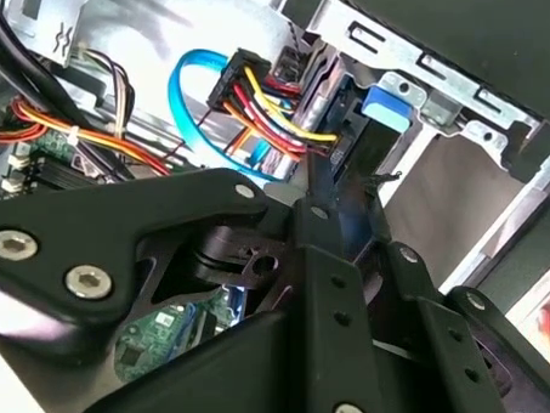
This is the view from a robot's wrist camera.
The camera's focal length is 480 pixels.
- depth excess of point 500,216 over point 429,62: 0.026m
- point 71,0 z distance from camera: 0.248m
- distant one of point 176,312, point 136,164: point 176,312
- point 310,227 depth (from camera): 0.113m
